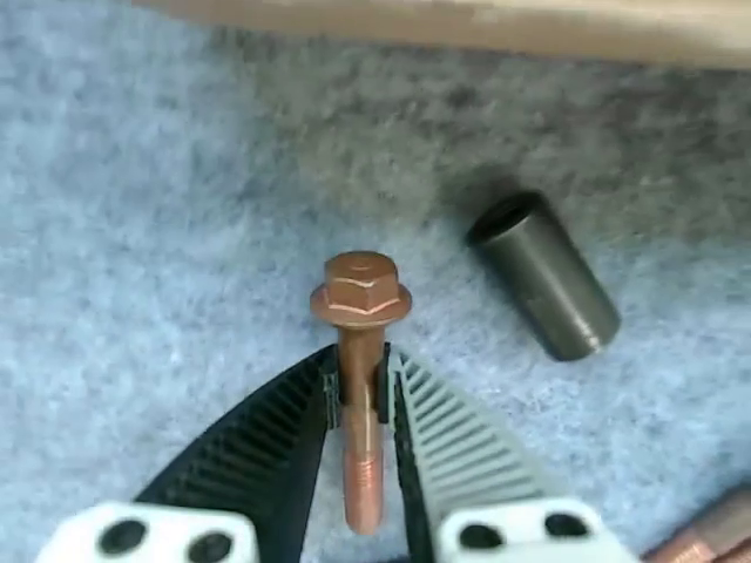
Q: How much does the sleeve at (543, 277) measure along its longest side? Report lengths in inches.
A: Roughly 1.4 in at its longest.
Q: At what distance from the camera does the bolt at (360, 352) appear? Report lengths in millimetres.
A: The bolt at (360, 352) sits about 110 mm away.
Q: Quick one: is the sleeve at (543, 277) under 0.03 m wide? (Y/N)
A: Y
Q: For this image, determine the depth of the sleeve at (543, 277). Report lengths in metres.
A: 0.103 m or so.
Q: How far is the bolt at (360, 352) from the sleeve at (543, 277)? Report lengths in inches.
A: 1.6 in or so.
